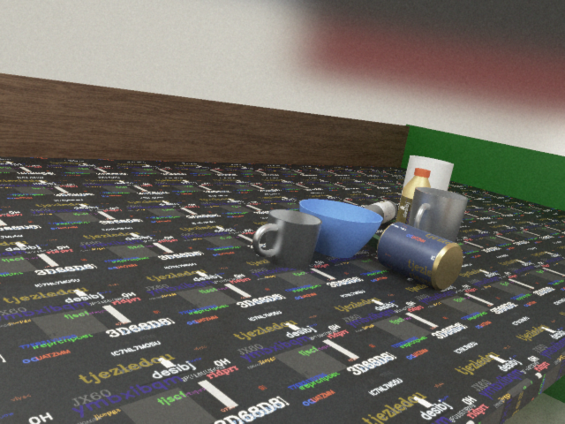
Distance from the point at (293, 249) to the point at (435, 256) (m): 0.20 meters
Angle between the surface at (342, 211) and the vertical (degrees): 18 deg
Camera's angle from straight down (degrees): 77 deg
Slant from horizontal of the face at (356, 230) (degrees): 71 deg
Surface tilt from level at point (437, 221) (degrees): 87 deg
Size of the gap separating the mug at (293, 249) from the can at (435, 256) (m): 0.10 meters
